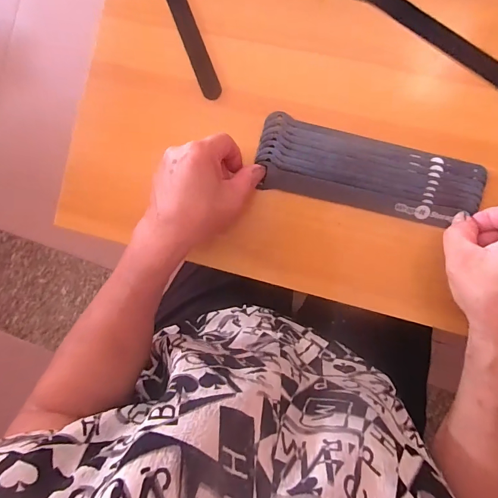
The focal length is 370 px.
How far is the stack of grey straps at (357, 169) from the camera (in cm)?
33.0
